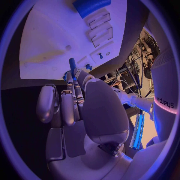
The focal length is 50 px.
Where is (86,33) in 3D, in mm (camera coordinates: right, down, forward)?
(-5, -128, 108)

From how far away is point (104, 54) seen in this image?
22.6cm

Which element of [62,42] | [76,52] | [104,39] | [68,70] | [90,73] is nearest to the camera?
[62,42]

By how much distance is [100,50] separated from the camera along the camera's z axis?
0.618ft

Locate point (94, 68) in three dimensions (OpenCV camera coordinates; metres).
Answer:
(0.046, -0.125, 0.355)

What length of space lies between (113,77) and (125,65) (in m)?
1.042

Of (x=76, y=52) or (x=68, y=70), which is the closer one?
(x=76, y=52)

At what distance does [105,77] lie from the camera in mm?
1547

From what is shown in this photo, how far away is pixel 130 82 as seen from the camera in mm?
1188

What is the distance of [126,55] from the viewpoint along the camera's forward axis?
1.012 ft

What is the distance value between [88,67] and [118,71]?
4.226ft

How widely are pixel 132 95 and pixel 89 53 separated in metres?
0.482

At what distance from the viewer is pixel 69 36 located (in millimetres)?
97

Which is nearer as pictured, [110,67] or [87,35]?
[87,35]

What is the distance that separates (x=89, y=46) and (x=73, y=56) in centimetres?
6.7

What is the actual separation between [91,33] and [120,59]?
14.88 inches

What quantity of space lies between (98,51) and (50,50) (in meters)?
0.179

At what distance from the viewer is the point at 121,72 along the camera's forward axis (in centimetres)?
121.7

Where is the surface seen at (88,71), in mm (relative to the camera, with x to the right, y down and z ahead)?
(-1, -107, 365)

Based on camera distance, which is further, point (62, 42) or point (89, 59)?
point (89, 59)

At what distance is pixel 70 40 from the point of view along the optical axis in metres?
0.111

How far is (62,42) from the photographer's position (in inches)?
4.09

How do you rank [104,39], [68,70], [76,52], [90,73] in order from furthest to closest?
[90,73] → [68,70] → [76,52] → [104,39]
